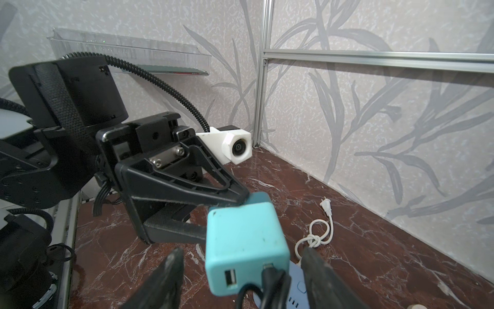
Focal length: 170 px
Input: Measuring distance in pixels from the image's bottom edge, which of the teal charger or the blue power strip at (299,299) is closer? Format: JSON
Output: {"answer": "the blue power strip"}
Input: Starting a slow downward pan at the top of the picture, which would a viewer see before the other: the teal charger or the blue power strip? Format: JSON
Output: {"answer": "the teal charger"}
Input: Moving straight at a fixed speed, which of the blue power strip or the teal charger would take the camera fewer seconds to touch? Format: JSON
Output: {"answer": "the teal charger"}
